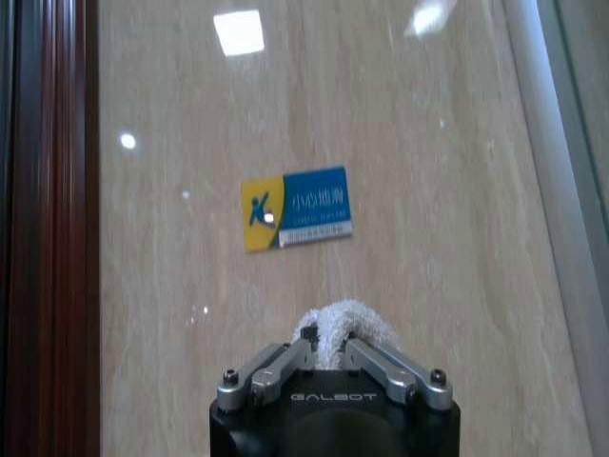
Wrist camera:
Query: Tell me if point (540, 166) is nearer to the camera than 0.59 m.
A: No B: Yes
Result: B
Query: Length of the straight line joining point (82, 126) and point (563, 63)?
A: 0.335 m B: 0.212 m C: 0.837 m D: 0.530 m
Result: D
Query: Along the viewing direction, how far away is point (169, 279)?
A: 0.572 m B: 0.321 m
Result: B
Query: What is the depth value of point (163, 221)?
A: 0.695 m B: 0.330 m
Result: B
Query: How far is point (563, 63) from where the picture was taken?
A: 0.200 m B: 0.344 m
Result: B
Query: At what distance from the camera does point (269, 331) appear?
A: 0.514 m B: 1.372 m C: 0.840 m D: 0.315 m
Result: D
